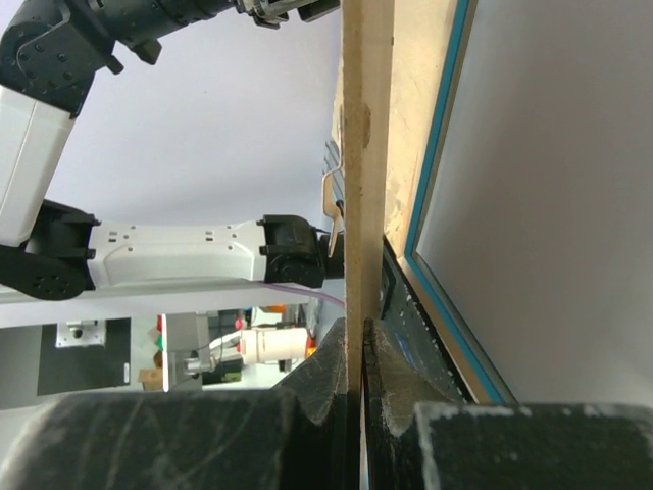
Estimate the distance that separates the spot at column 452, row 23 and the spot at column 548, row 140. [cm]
16.2 centimeters
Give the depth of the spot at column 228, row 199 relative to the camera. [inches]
34.0 inches
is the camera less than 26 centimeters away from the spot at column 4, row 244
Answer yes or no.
No
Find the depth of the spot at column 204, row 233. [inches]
21.7 inches
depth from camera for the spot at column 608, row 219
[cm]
21.7 centimeters
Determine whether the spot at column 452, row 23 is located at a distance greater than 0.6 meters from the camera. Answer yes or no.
No
